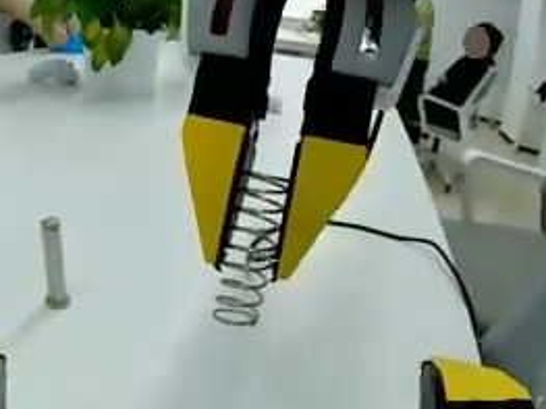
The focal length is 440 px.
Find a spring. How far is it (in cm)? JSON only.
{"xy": [262, 231], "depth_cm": 14.0}
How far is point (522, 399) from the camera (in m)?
0.071
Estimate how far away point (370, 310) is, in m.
0.273
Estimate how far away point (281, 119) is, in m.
0.745
